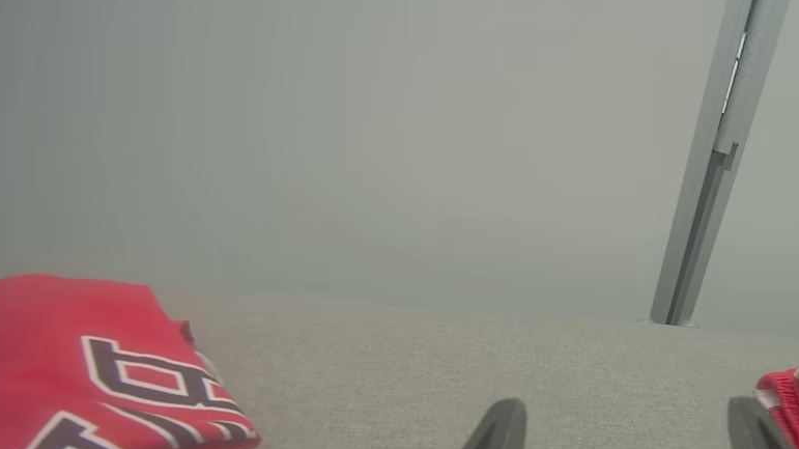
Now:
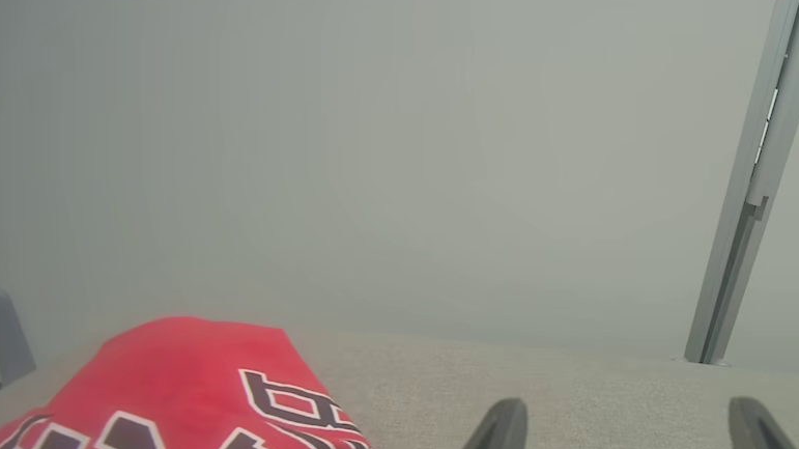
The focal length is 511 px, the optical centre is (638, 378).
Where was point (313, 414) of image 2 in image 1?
[179, 390]
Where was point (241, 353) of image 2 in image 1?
[90, 316]
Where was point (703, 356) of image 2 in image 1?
[669, 318]
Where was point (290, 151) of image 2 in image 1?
[198, 88]
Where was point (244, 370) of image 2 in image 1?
[88, 338]
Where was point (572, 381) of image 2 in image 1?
[519, 345]
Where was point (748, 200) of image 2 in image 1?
[717, 149]
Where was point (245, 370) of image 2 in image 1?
[90, 338]
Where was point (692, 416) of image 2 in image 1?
[654, 383]
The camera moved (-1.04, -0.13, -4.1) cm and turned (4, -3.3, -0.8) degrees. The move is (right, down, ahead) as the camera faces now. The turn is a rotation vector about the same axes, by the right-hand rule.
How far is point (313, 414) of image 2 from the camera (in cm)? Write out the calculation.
Match in image 1: (179, 390)
Lens distortion: too large to triangulate
Depth ~ 23.4 cm
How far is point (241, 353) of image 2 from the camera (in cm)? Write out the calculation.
Match in image 1: (90, 316)
Lens distortion: too large to triangulate
Depth ~ 24.0 cm
